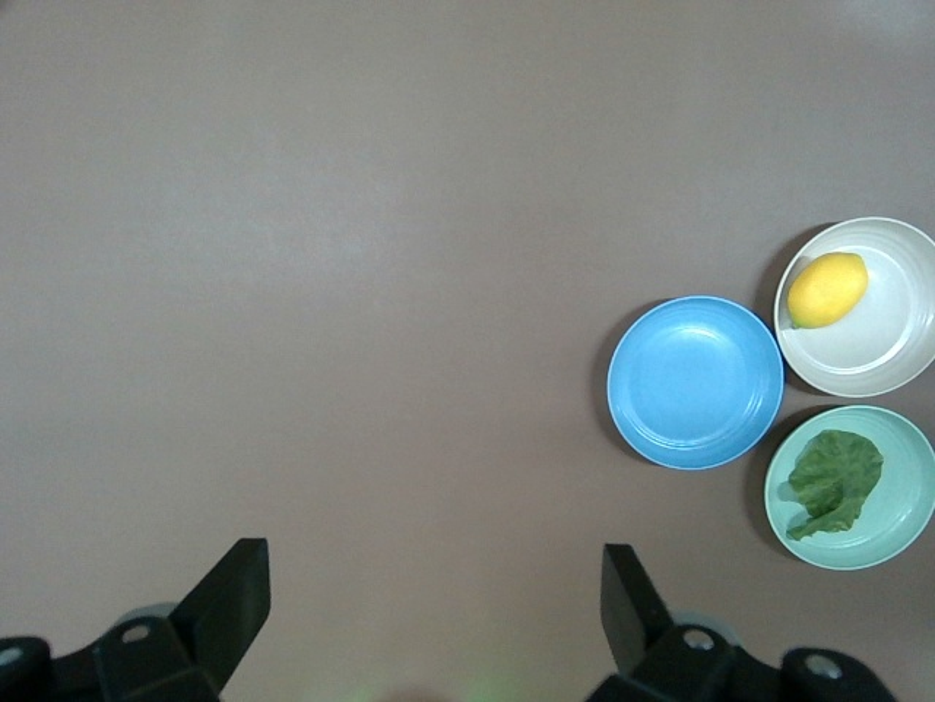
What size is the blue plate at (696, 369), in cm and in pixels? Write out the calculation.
Actual size ≈ 19.3 cm
Edge pixels: (608, 382), (782, 382)
Apparent size = 782 − 608 = 174 px
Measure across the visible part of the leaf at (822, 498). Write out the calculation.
Actual size ≈ 13.6 cm
Edge pixels: (803, 537), (855, 433)
Apparent size = √((855 − 803)² + (537 − 433)²) = 116 px
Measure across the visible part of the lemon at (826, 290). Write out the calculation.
Actual size ≈ 6.2 cm
Edge pixels: (804, 269), (848, 312)
Apparent size = √((848 − 804)² + (312 − 269)²) = 62 px
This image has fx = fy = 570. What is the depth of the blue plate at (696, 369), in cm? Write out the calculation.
Depth = focal length × actual size / apparent size = 570 × 19.3 / 174 = 63.2 cm
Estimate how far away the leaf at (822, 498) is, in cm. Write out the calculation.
Depth = focal length × actual size / apparent size = 570 × 13.6 / 116 = 66.8 cm
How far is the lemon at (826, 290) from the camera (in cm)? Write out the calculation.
Depth = focal length × actual size / apparent size = 570 × 6.2 / 62 = 57.0 cm
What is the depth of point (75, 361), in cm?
66.3
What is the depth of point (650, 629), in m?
0.114
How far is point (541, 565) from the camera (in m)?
0.690
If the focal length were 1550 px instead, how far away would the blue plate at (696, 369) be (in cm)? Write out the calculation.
Depth = focal length × actual size / apparent size = 1550 × 19.3 / 174 = 171.9 cm
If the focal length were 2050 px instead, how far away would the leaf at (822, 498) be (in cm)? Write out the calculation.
Depth = focal length × actual size / apparent size = 2050 × 13.6 / 116 = 240.3 cm
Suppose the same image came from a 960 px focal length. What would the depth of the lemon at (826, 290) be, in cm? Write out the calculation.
Depth = focal length × actual size / apparent size = 960 × 6.2 / 62 = 96.0 cm
